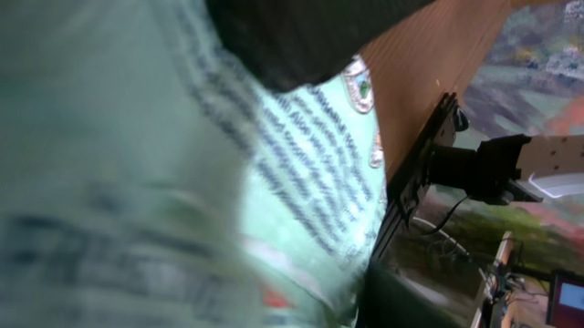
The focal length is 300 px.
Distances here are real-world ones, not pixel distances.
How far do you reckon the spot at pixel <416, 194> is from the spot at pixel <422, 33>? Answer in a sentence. The spot at pixel <416, 194> and the spot at pixel <422, 33> are 9.7 in apart.
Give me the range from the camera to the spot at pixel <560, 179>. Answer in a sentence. The spot at pixel <560, 179> sits 12.7 in from the camera.
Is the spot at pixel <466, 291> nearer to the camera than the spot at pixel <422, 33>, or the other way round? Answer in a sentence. In the depth comparison of the spot at pixel <422, 33> and the spot at pixel <466, 291>, the closer one is the spot at pixel <422, 33>.
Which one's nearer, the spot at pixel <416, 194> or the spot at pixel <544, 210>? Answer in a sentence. In this photo, of the spot at pixel <416, 194> and the spot at pixel <544, 210>, the one closer to the camera is the spot at pixel <416, 194>.
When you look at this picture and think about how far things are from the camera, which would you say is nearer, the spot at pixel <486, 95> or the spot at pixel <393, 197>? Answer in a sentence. Of the spot at pixel <486, 95> and the spot at pixel <393, 197>, the one in front from the camera's view is the spot at pixel <393, 197>.
